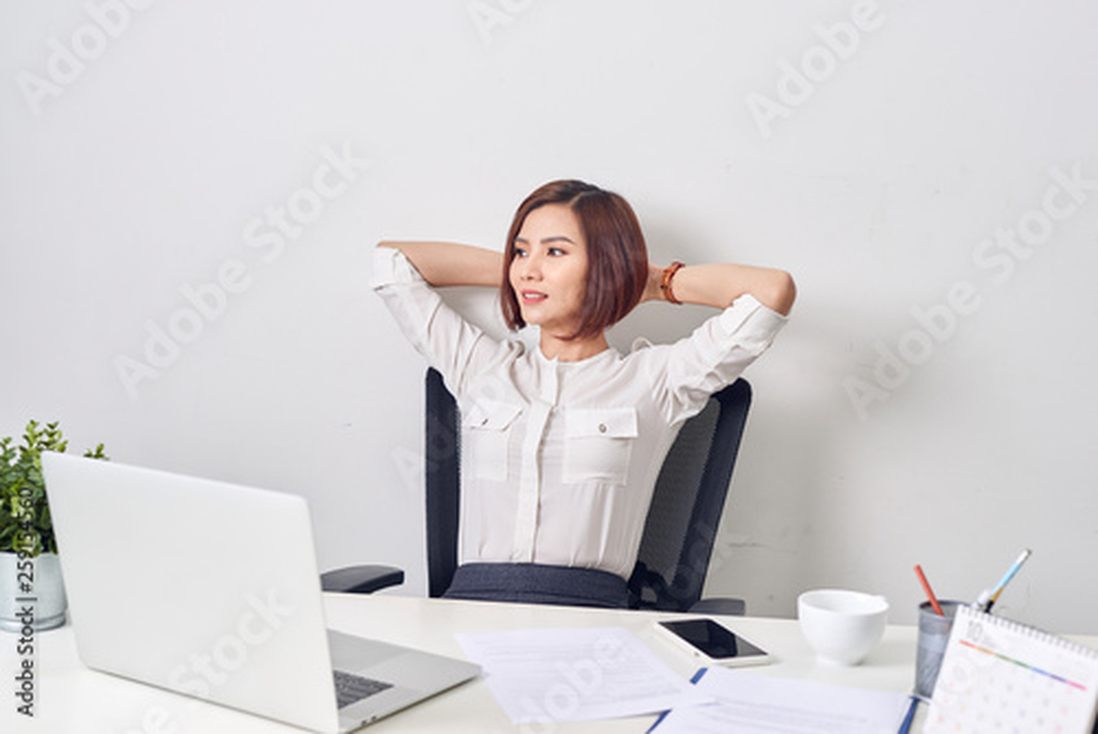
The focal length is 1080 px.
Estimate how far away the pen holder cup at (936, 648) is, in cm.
119.9
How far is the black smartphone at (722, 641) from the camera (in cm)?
134.6
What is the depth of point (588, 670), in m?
1.235
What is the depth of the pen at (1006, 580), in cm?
110.4
